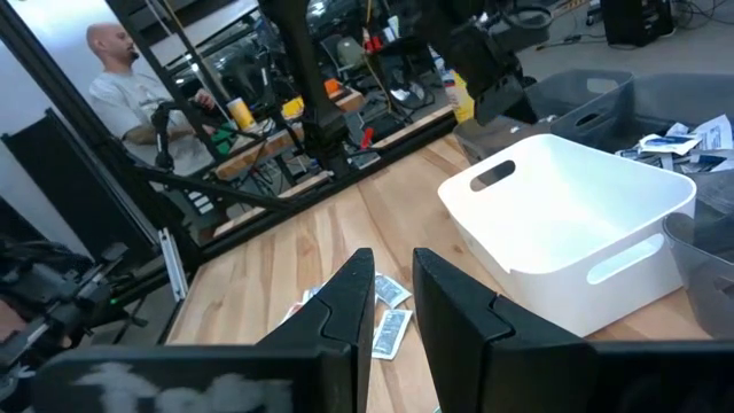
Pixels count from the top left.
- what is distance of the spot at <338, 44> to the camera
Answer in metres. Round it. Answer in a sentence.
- The spot at <338, 44> is at a depth of 3.53 m.
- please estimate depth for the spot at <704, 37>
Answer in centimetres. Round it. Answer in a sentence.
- Along the camera's viewing axis, the spot at <704, 37> is 252 cm out.
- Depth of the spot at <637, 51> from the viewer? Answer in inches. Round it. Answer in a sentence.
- The distance from the camera to the spot at <637, 51> is 112 in.
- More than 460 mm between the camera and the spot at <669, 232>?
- no
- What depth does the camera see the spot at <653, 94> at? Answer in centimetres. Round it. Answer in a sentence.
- The distance from the camera to the spot at <653, 94> is 41 cm.
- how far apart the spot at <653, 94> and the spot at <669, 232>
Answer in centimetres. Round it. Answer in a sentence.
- The Euclidean distance from the spot at <653, 94> to the spot at <669, 232> measures 27 cm.
